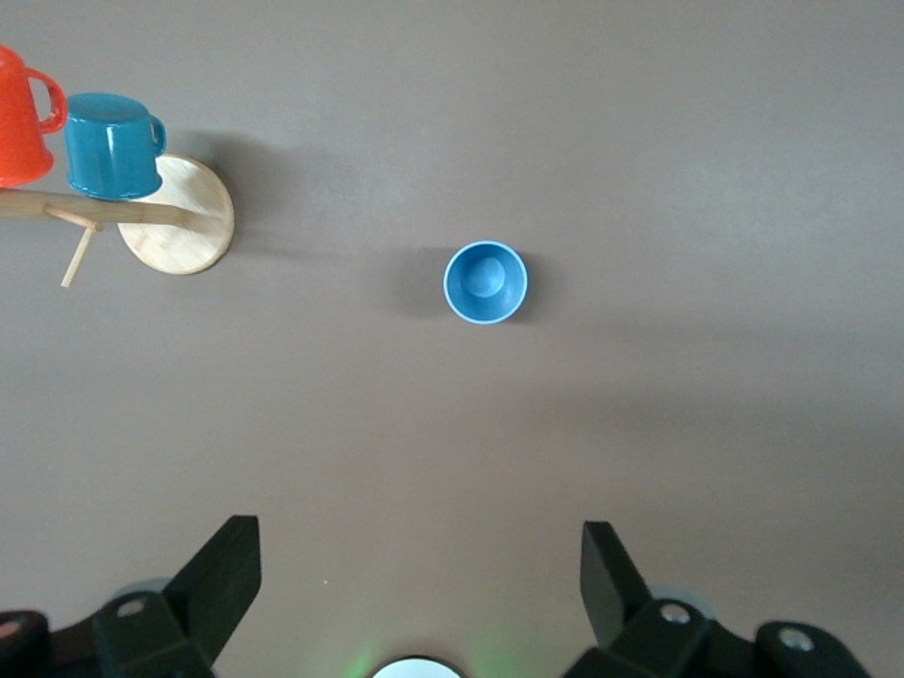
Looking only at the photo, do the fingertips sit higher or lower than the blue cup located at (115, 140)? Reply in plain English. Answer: In the photo, the fingertips appear lower than the blue cup located at (115, 140).
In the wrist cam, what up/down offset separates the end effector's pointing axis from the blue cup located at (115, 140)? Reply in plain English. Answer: In the tool frame, the up-or-down offset from the tool line to the blue cup located at (115, 140) is 20.3cm up.
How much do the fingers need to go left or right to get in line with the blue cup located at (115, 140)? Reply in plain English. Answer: In the left-right direction, the blue cup located at (115, 140) is displaced from the claw by 26.6cm left.
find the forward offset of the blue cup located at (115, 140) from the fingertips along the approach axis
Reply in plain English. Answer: The forward offset of the blue cup located at (115, 140) from the gripper's fingertips along the approach axis is 29.2cm.
